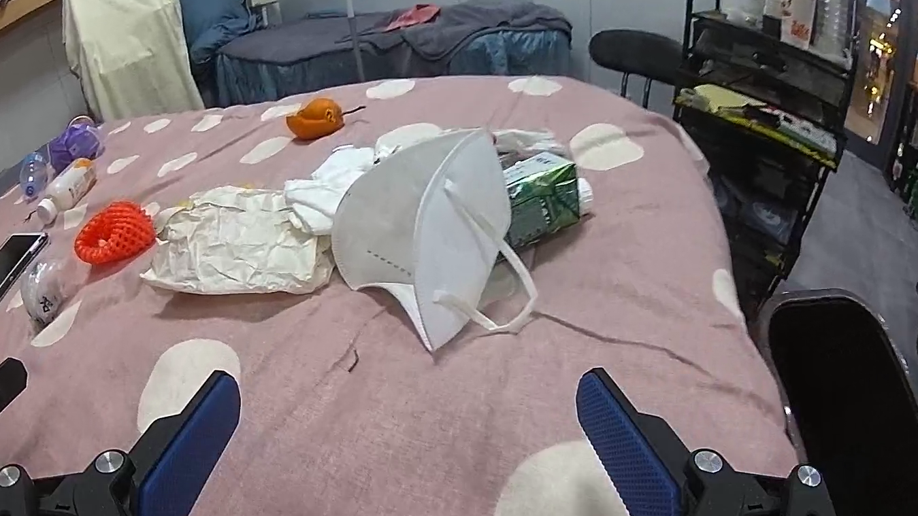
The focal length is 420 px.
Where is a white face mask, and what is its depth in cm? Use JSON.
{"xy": [435, 226], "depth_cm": 19.6}
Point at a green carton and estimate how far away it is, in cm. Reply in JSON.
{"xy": [544, 200], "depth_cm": 26.6}
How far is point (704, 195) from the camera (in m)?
0.286
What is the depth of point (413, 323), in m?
0.207
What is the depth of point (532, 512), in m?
0.119
